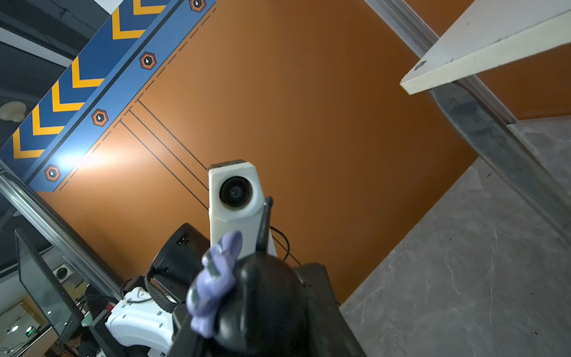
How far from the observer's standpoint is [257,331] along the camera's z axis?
0.069 metres

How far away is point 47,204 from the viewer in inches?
25.00

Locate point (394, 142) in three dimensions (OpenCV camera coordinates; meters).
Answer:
(0.285, -0.093, 0.706)

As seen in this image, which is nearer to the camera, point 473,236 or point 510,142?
point 510,142

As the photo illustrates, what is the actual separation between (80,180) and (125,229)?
17.7cm

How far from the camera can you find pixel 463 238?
56.0cm

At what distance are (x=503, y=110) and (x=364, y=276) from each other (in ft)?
1.762

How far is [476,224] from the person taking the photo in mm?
559

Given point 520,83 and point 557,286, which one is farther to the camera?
point 520,83

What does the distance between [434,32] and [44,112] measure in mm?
1053

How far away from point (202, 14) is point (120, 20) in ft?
0.736

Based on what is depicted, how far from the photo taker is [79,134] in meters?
0.625

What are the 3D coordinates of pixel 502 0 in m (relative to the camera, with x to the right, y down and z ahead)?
(0.166, -0.129, 0.203)

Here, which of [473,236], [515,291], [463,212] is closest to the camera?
[515,291]

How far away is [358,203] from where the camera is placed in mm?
713

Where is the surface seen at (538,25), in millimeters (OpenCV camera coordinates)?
(129, -74, 139)

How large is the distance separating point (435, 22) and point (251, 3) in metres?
0.464

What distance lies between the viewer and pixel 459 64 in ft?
0.639

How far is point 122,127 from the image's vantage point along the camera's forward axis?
0.634 metres

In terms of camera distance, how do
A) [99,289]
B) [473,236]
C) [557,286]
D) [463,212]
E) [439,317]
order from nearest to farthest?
[557,286] < [439,317] < [473,236] < [463,212] < [99,289]

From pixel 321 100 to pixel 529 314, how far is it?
0.514m

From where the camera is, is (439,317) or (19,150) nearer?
(439,317)

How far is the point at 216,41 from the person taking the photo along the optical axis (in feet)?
2.074
